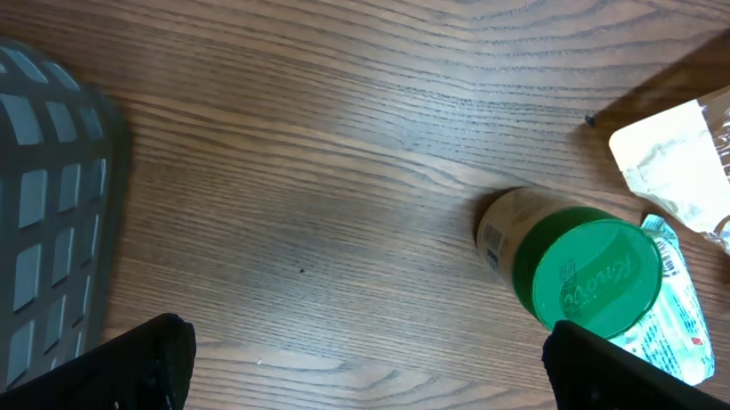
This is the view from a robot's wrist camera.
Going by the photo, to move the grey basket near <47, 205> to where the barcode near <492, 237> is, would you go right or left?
right
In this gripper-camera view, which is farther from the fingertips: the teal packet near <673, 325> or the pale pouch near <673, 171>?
teal packet
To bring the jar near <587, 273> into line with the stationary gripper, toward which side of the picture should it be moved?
left
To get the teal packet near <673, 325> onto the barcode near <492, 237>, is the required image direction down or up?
up
